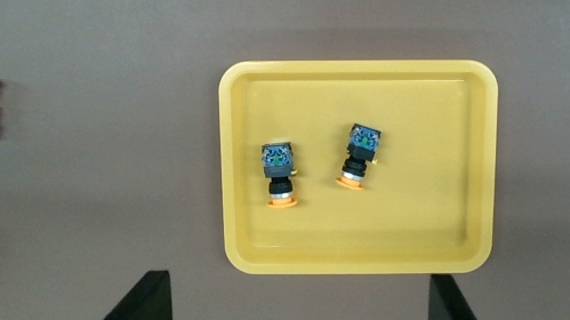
How far would my fingertips travel in a straight line to get to the yellow tray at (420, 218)? I need it in metres. Return JSON. Answer: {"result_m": 0.435}
